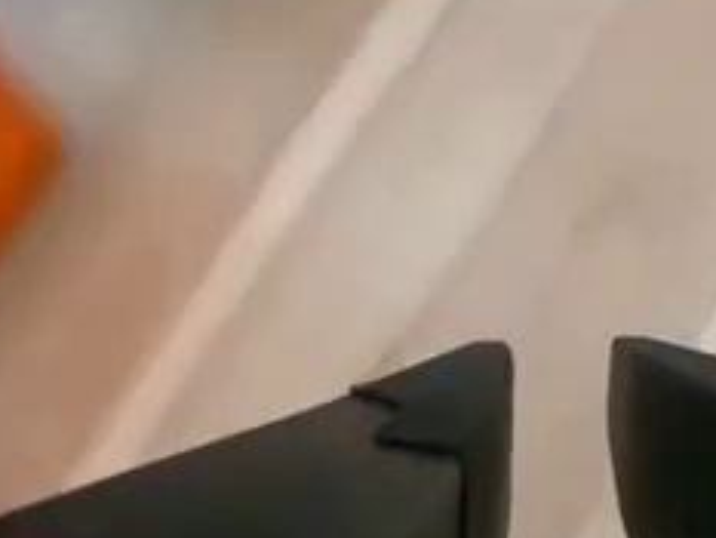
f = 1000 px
As the crow flies, the surface at (x=640, y=66) to the surface at (x=188, y=339) is 11.1 cm.
Looking at the surface at (x=640, y=66) and the surface at (x=225, y=7), what sits nearer the lens is the surface at (x=640, y=66).
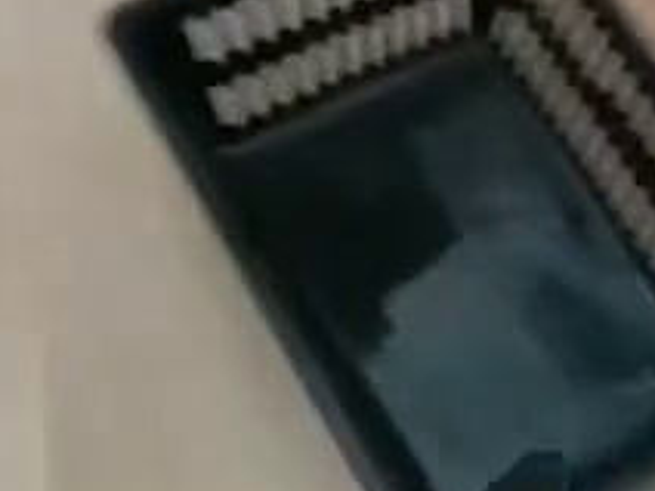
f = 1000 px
As the crow flies, the surface at (x=526, y=433) to the surface at (x=338, y=301) is 6.2 cm.
